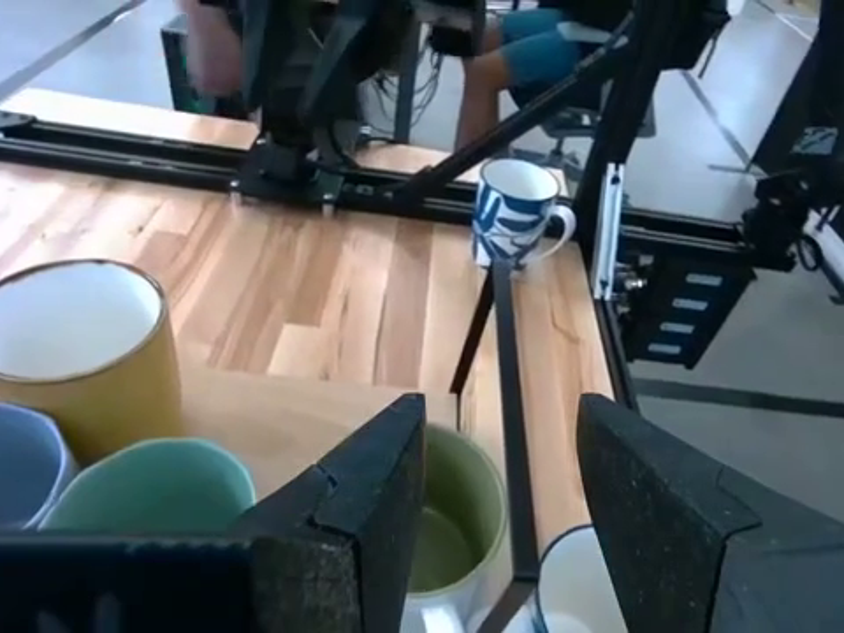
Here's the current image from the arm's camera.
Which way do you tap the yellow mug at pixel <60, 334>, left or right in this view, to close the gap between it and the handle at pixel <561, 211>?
right
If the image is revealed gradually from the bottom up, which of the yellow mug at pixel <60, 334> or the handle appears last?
the handle
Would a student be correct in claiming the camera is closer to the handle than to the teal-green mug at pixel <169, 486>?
no
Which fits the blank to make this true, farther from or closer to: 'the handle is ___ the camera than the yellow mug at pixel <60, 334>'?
farther from
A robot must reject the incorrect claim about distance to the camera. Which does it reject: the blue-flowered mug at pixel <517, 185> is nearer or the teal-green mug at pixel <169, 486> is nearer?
the blue-flowered mug is nearer
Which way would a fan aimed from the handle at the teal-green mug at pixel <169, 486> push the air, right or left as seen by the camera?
left
